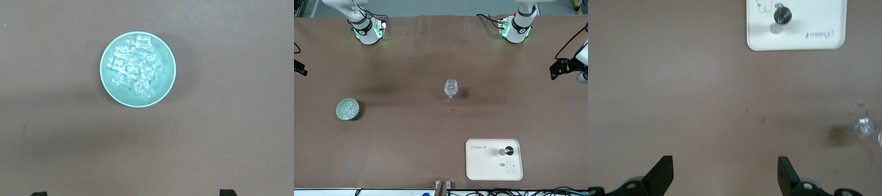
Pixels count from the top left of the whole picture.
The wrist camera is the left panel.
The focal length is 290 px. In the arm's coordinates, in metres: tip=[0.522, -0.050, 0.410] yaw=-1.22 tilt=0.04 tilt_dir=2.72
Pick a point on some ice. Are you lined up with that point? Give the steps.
Ice: pixel (134, 67)
Going straight down, the gripper lands at: (151, 92)
Offset right in the image ~ -0.031 m
Offset up in the image ~ 0.050 m
Image right, in the arm's axes = (cos(yaw), sin(yaw)) = (cos(-1.22), sin(-1.22)) = (0.344, -0.939)
Image up, in the arm's axes = (-sin(yaw), cos(yaw)) = (0.939, 0.344)
Move = offset right * image right + offset up * image up = -0.031 * (0.344, -0.939) + 0.050 * (0.939, 0.344) = (0.036, 0.046) m
New position = tip + move = (0.522, -0.050) + (0.036, 0.046) = (0.558, -0.004) m
Distance to move = sqrt(0.036**2 + 0.046**2) = 0.058 m
Lined up (within 0.02 m)? 0.058 >= 0.02, so no
